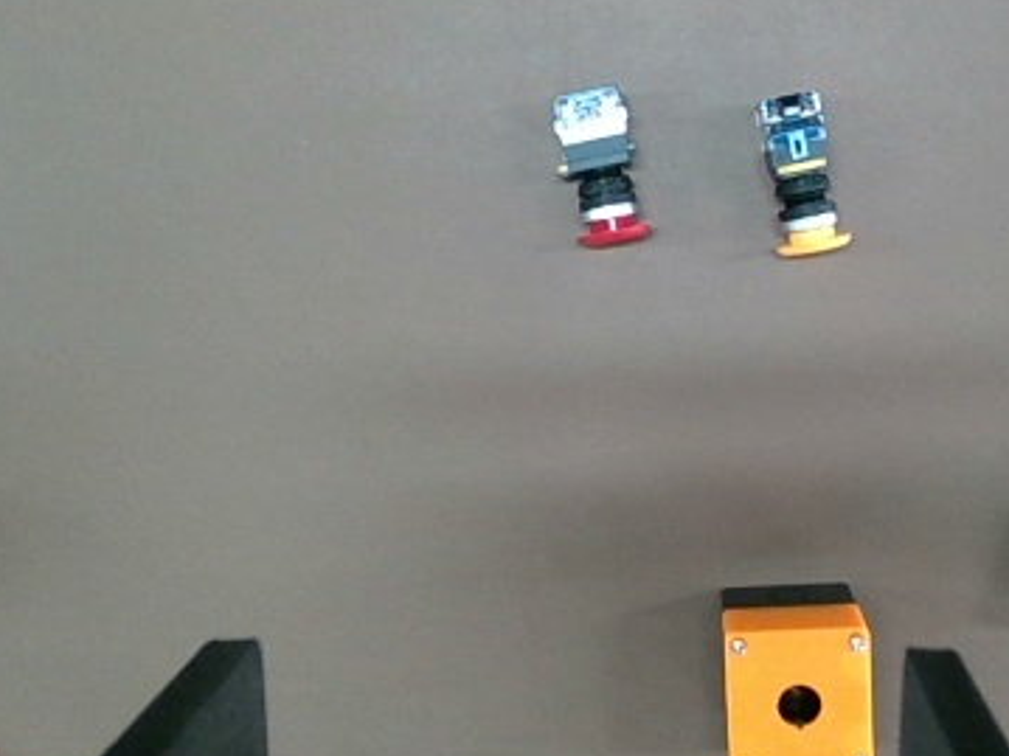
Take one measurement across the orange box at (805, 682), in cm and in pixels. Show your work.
True size ~ 7.1 cm
Edges: (727, 686), (870, 680)
Size in the image = sqrt((870 - 727)**2 + (686 - 680)**2) = 143 px
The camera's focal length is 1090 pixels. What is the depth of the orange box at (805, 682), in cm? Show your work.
Depth = focal length * true size / size in the image = 1090 * 7.1 / 143 = 54.1 cm
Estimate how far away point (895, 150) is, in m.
0.573
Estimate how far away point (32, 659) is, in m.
0.607
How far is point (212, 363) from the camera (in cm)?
59.0
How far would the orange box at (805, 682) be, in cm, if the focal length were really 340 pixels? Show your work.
Depth = focal length * true size / size in the image = 340 * 7.1 / 143 = 16.9 cm
